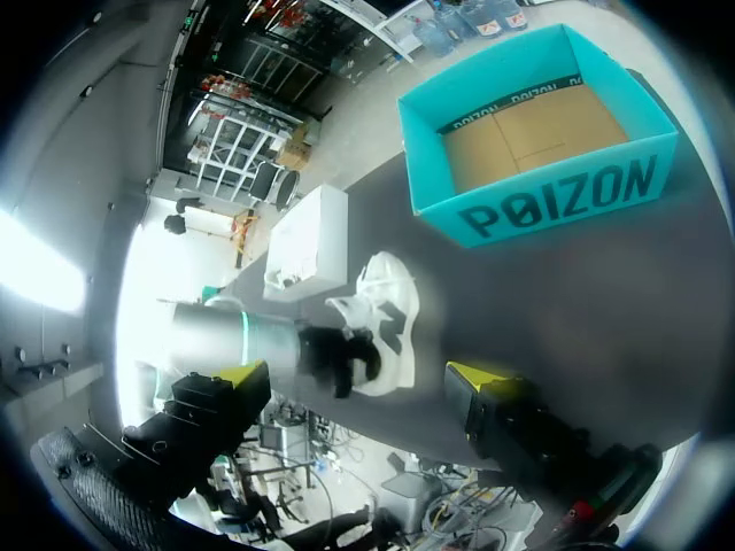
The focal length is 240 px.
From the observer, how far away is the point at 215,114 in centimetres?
219.9

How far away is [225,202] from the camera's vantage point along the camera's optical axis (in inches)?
176.17

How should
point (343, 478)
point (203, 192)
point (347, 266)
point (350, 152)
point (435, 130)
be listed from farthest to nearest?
point (203, 192), point (350, 152), point (343, 478), point (347, 266), point (435, 130)

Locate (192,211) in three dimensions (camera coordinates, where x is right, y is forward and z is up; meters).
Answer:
(-3.438, 3.976, 1.369)

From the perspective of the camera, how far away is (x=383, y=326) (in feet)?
1.40

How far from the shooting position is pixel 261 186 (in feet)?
6.17

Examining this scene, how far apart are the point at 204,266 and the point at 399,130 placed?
13.970 ft

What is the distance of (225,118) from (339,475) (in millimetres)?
4174

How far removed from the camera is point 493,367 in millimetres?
325

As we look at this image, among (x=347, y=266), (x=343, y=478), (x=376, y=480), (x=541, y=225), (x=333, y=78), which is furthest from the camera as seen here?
(x=333, y=78)

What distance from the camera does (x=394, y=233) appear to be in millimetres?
546

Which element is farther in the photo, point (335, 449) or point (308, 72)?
point (308, 72)

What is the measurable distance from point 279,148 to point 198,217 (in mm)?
2490

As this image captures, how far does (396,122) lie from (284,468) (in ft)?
10.85

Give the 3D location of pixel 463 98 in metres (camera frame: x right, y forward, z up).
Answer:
(0.203, 0.348, 0.356)

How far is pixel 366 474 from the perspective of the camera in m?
1.35

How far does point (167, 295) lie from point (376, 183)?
4.69 metres

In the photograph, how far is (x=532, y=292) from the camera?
0.985ft

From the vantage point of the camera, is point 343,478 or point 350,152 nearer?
point 343,478

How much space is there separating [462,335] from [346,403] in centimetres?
36.0

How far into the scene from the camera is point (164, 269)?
11.573 feet

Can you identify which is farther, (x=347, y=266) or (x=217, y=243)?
(x=217, y=243)

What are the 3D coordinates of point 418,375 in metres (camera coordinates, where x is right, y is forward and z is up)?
(0.112, 0.431, -0.187)
